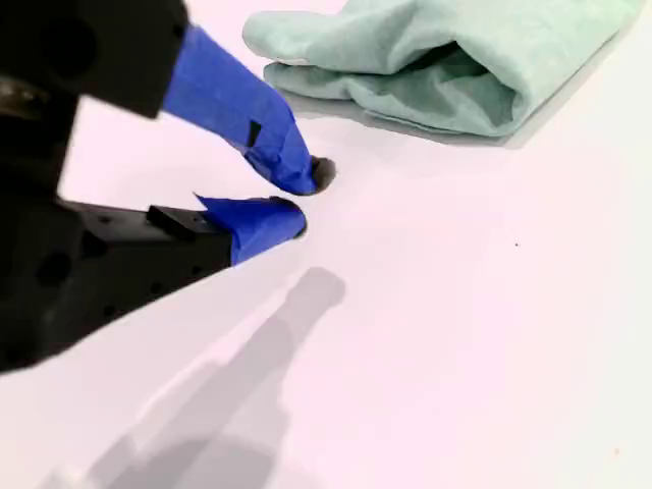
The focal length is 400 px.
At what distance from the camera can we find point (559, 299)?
87 millimetres
